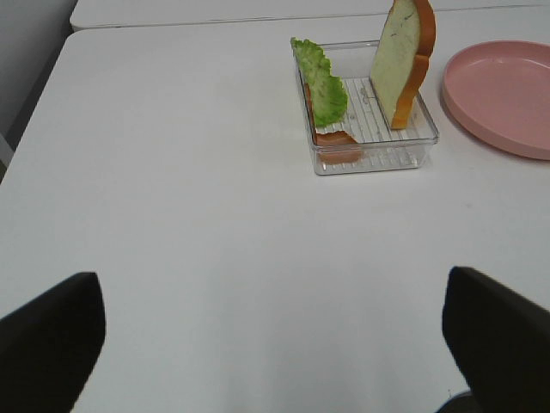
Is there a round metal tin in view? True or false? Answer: False.
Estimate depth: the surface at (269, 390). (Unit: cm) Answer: 33.1 cm.
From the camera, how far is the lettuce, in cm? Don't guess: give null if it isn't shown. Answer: 53.8 cm.
